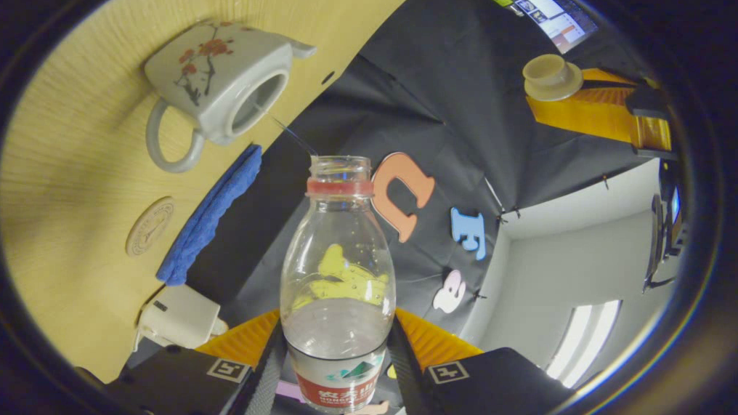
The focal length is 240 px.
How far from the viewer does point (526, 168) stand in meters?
1.219

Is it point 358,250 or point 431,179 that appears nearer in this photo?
point 358,250

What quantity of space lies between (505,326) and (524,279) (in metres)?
0.589

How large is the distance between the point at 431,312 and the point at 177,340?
3.329ft

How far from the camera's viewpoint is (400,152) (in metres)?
0.968

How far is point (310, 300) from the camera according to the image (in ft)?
0.311

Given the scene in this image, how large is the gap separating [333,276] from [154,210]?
277 mm

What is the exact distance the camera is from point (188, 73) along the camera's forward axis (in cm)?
7.0

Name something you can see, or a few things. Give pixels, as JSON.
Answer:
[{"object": "water bottle", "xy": [338, 281]}, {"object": "teapot lid", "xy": [549, 76]}]

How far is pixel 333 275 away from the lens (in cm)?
9.5

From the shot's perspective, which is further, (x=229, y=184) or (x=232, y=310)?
(x=232, y=310)

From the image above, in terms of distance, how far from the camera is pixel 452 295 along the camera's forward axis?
1088mm

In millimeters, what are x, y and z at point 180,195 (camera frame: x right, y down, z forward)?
(-301, -21, 288)

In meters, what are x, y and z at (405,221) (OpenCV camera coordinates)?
(0.151, 0.064, 0.957)

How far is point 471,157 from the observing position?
1.243 meters

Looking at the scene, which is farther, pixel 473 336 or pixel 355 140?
pixel 473 336

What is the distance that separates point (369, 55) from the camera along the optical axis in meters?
0.883

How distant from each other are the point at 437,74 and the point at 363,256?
1063mm
